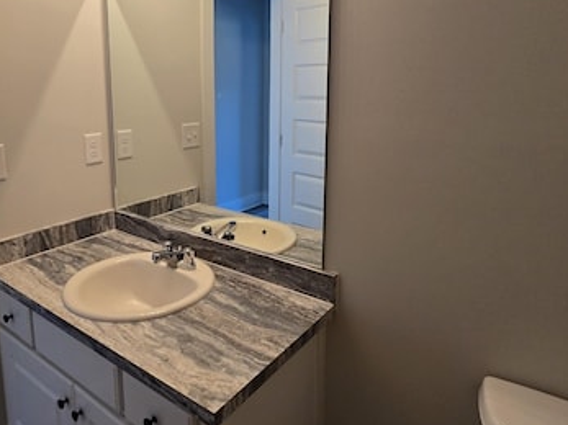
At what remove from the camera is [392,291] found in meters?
1.22

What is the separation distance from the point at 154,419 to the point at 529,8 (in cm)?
121

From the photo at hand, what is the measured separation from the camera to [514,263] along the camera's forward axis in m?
1.04

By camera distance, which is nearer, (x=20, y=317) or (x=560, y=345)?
(x=560, y=345)

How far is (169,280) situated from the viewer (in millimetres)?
1435

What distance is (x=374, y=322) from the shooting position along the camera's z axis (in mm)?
1278

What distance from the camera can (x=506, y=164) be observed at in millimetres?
988

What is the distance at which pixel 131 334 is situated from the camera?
43.2 inches

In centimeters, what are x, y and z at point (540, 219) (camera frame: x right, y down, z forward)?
(54, 0, 99)

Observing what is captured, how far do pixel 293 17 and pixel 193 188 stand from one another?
2.55 ft

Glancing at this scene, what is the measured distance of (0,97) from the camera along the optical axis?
4.28ft

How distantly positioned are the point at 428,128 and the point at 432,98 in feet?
0.24

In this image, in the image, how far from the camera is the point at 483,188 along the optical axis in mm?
1026

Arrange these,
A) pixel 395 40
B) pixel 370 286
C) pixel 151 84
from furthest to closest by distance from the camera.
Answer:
1. pixel 151 84
2. pixel 370 286
3. pixel 395 40

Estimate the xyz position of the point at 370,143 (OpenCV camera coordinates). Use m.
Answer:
(0.22, -0.20, 1.13)

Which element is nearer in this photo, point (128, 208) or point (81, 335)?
point (81, 335)

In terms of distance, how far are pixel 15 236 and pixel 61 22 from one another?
2.70ft

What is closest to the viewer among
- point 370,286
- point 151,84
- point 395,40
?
point 395,40

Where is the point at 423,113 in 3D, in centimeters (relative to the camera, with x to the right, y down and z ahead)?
(33, -25, 104)

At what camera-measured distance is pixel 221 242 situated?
1.49 m

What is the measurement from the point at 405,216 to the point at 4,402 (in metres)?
1.60

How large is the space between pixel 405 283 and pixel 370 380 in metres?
0.33

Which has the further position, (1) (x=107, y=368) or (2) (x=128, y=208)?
(2) (x=128, y=208)
